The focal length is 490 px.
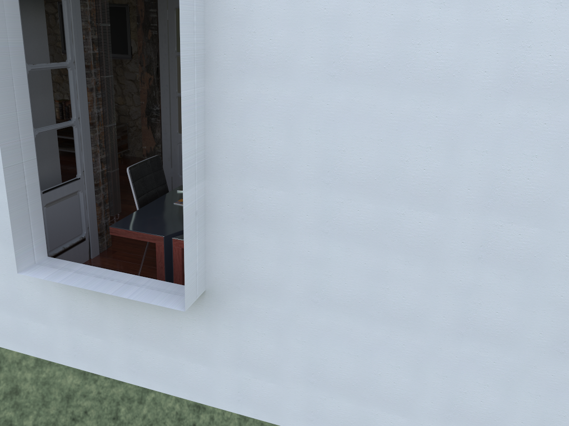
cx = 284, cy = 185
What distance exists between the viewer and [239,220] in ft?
7.39

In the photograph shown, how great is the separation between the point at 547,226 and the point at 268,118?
3.84ft

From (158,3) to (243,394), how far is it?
13.4 feet

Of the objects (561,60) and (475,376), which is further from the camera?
(475,376)

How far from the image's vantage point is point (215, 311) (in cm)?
244

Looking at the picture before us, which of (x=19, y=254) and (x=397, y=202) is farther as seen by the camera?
(x=19, y=254)

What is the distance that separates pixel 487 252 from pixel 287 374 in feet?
3.71

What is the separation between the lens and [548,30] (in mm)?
1677

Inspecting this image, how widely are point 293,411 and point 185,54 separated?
5.90 feet

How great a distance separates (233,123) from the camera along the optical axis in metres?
2.13

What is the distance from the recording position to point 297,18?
1916 mm

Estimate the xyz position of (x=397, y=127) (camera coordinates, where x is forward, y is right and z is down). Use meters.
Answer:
(1.92, 0.44, -0.23)

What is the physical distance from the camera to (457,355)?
212cm

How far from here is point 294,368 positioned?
7.86 feet

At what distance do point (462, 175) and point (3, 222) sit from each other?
2386 millimetres

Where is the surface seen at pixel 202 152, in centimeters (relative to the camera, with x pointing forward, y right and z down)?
(218, -36, -15)

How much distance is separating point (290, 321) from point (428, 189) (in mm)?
909

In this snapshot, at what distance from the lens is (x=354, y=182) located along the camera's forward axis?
2.04 meters

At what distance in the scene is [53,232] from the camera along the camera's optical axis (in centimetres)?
369

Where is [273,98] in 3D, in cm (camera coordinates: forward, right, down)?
(204, -5, -36)

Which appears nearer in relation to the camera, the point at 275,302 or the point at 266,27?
the point at 266,27

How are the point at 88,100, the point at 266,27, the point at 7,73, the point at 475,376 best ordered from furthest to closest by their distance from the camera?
the point at 88,100 → the point at 7,73 → the point at 475,376 → the point at 266,27

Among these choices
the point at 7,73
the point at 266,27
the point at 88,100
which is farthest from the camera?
the point at 88,100
